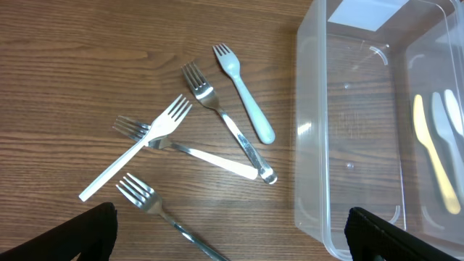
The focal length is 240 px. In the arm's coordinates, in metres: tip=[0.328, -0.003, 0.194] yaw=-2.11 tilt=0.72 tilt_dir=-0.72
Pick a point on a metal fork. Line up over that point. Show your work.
Metal fork: at (201, 89)
Where the gripper would land: (206, 198)
Gap right in the picture ≈ -0.011 m
Gap up in the picture ≈ 0.140 m
Picture right, in the arm's axes = (cos(yaw), sin(yaw)) = (cos(-2.11), sin(-2.11)) = (-0.513, -0.858)
Picture up, in the arm's axes = (-sin(yaw), cos(yaw)) = (0.858, -0.513)
Move = gap right × picture right + gap up × picture up = -0.011 × (-0.513, -0.858) + 0.140 × (0.858, -0.513) = (0.126, -0.062) m
Target = tip + move = (0.328, -0.003) + (0.126, -0.062) = (0.454, -0.065) m
Length of the move = √(0.126² + (-0.062)²) = 0.140 m
Lined up to begin with (within 0.02 m)? 0.140 ≥ 0.02, so no
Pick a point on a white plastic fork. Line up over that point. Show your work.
White plastic fork: at (228, 59)
Where the gripper would land: (206, 198)
Gap right in the picture ≈ 0.023 m
Gap up in the picture ≈ 0.186 m
Picture right, in the arm's axes = (cos(yaw), sin(yaw)) = (cos(-2.11), sin(-2.11)) = (-0.513, -0.858)
Picture up, in the arm's axes = (-sin(yaw), cos(yaw)) = (0.858, -0.513)
Move = gap right × picture right + gap up × picture up = 0.023 × (-0.513, -0.858) + 0.186 × (0.858, -0.513) = (0.148, -0.115) m
Target = tip + move = (0.328, -0.003) + (0.148, -0.115) = (0.476, -0.118) m
Length of the move = √(0.148² + (-0.115)²) = 0.187 m
Lined up to begin with (within 0.02 m)? 0.187 ≥ 0.02, so no
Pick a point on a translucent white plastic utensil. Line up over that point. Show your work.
Translucent white plastic utensil: at (438, 114)
Where the gripper would land: (206, 198)
Gap right in the picture ≈ 0.313 m
Gap up in the picture ≈ 0.112 m
Picture right, in the arm's axes = (cos(yaw), sin(yaw)) = (cos(-2.11), sin(-2.11)) = (-0.513, -0.858)
Picture up, in the arm's axes = (-sin(yaw), cos(yaw)) = (0.858, -0.513)
Move = gap right × picture right + gap up × picture up = 0.313 × (-0.513, -0.858) + 0.112 × (0.858, -0.513) = (-0.064, -0.326) m
Target = tip + move = (0.328, -0.003) + (-0.064, -0.326) = (0.264, -0.329) m
Length of the move = √((-0.064)² + (-0.326)²) = 0.332 m
Lined up to begin with (within 0.02 m)? 0.332 ≥ 0.02, so no
